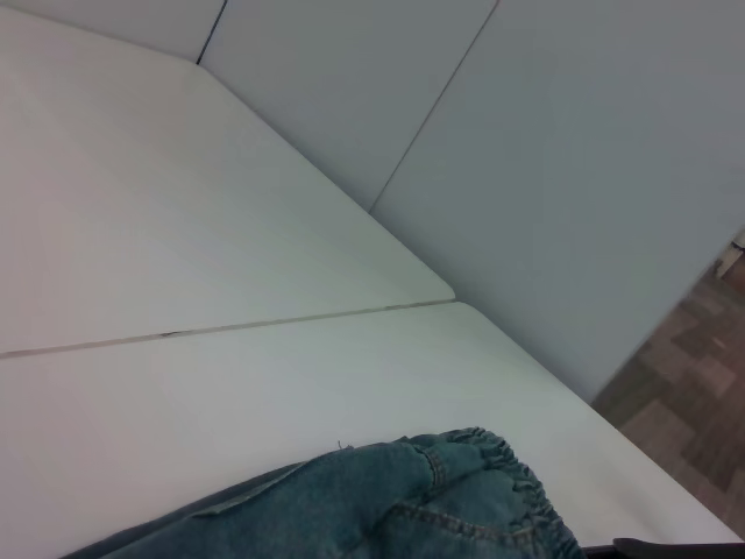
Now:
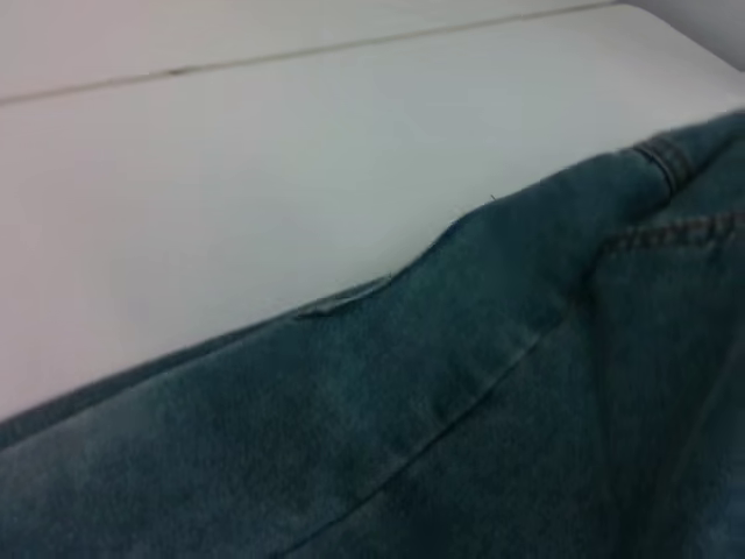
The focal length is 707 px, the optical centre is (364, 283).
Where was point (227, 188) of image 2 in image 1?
[209, 422]
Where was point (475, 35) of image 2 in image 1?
[364, 320]
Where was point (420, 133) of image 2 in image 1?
[330, 391]
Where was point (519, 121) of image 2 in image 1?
[394, 388]
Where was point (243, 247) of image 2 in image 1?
[221, 466]
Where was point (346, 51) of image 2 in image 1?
[280, 326]
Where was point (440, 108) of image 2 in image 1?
[343, 374]
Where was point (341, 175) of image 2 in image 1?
[281, 418]
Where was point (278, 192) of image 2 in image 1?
[242, 428]
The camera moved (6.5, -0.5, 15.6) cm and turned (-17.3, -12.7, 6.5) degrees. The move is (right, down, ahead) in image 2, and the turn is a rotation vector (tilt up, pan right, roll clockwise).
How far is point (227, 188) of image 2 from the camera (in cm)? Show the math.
Match in image 1: (209, 422)
Lens distortion: small
Corrected for the turn = (209, 422) rotated by (17.3, 12.7, -6.5) degrees = (374, 213)
Parallax in x = 374 - 227 = 147 px
Pixels from centre = 374 - 364 = 10 px
Depth = (focal length · move right - pixels from centre · move ahead) / parallax = (707 · 6.5 - 10 · 15.6) / 147 = (4595.5 - 156) / 147 = 4439.5 / 147 = 30.2 cm
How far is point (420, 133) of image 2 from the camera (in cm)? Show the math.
Match in image 1: (330, 391)
Lens distortion: small
Corrected for the turn = (330, 391) rotated by (17.3, 12.7, -6.5) degrees = (489, 170)
Parallax in x = 489 - 420 = 69 px
Pixels from centre = 489 - 364 = 125 px
Depth = (focal length · move right - pixels from centre · move ahead) / parallax = (707 · 6.5 - 125 · 15.6) / 69 = (4595.5 - 1950) / 69 = 2645.5 / 69 = 38.3 cm
